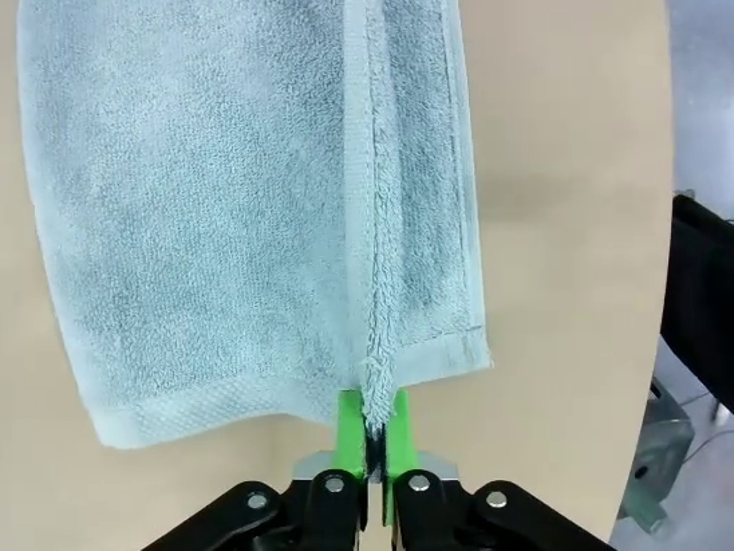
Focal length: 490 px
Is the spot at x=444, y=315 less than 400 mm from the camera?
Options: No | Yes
Yes
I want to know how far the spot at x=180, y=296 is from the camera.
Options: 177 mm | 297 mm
177 mm
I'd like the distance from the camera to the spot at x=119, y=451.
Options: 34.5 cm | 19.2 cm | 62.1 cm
19.2 cm
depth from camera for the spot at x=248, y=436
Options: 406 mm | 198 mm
198 mm
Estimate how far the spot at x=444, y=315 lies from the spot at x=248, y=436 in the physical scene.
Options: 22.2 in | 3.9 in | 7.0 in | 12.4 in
3.9 in
